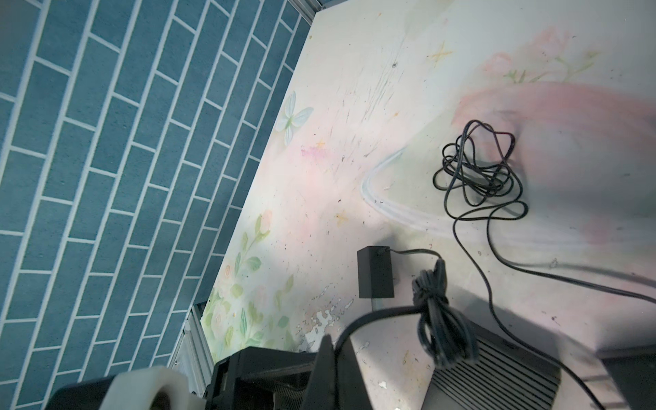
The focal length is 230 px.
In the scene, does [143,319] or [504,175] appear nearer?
[504,175]

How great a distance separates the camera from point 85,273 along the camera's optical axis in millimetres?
439

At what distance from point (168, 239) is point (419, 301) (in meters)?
0.57

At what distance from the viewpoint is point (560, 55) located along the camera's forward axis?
0.644ft

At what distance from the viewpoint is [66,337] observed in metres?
0.45

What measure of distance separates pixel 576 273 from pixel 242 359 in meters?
0.24

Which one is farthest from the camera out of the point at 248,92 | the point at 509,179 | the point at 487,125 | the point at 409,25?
the point at 248,92

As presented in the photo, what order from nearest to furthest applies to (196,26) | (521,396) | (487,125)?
(521,396)
(487,125)
(196,26)

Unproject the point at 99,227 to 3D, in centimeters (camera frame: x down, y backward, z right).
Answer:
(2.1, -42.7, -43.6)

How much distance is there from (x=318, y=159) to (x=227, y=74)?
0.940 ft

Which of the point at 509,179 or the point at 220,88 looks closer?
the point at 509,179

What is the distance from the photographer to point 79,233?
0.41 meters

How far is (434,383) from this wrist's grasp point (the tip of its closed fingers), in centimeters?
14.2

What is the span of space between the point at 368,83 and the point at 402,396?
36.8cm

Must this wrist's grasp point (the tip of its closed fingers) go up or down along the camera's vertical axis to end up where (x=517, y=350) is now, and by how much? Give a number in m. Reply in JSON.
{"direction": "down", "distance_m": 0.036}

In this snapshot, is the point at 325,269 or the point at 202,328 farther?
the point at 202,328

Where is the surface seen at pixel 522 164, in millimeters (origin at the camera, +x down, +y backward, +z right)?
(-40, -198, 162)

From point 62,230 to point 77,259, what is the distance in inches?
2.27

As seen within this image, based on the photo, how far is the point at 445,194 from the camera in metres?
0.23

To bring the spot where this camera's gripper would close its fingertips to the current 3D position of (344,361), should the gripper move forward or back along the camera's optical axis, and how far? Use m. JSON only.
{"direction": "back", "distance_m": 0.018}

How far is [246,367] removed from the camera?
16.1cm

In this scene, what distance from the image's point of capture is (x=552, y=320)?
0.546ft

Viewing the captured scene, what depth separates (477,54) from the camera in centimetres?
24.4

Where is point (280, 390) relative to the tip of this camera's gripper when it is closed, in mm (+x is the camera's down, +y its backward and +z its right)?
(68, -72, -38)

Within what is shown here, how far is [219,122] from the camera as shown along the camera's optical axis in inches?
19.52

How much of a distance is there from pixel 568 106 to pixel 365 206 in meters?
0.20

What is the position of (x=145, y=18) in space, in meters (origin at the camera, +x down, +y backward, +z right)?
(-0.301, -0.378, -0.310)
